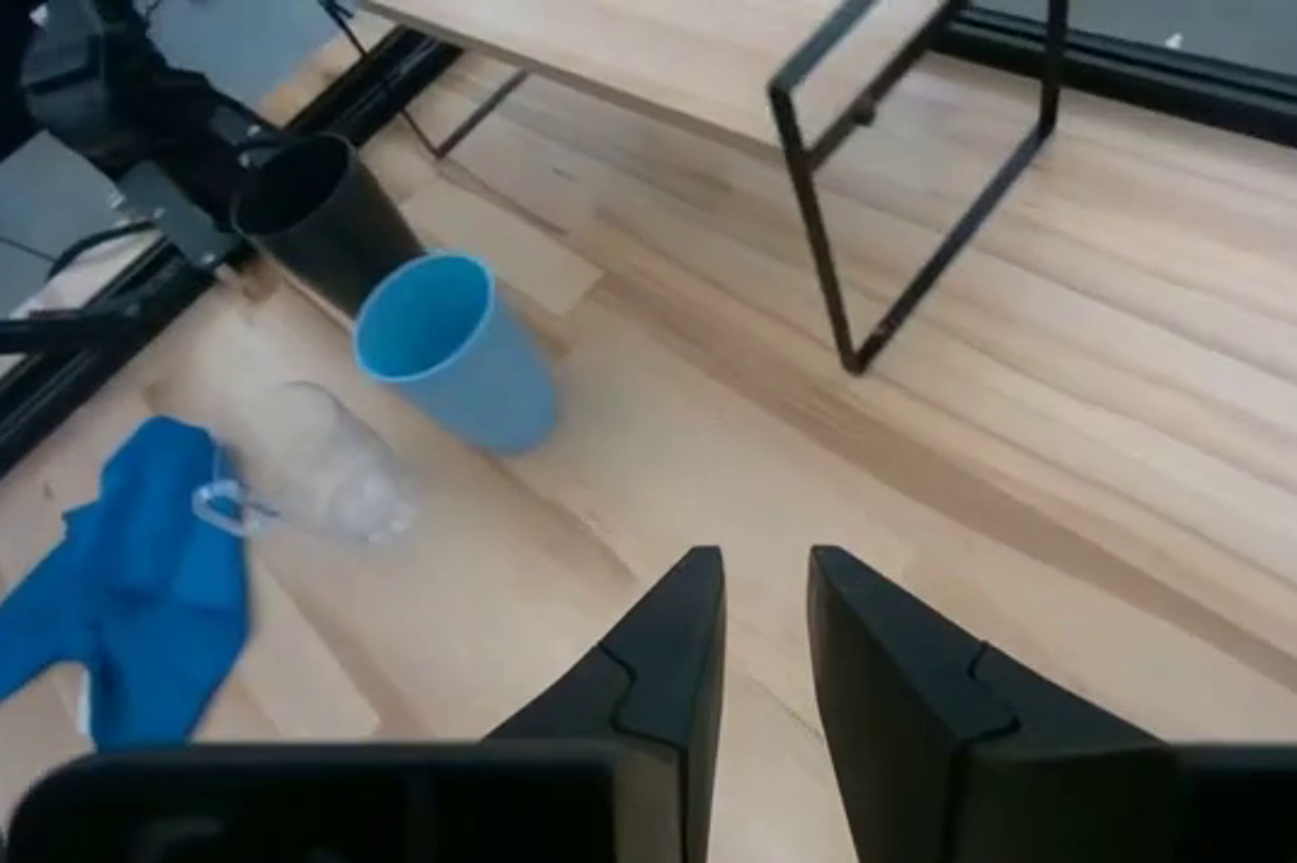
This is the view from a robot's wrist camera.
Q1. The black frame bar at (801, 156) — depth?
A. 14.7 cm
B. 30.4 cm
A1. B

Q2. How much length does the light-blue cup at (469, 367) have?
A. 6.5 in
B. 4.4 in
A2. B

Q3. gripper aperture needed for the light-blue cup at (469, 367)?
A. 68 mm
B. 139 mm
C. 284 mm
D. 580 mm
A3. A

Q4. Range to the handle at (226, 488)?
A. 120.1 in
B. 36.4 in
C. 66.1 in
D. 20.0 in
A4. D

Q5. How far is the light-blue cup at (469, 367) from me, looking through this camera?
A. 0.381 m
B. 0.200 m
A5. A

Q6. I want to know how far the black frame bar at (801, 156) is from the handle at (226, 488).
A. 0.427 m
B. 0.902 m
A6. A

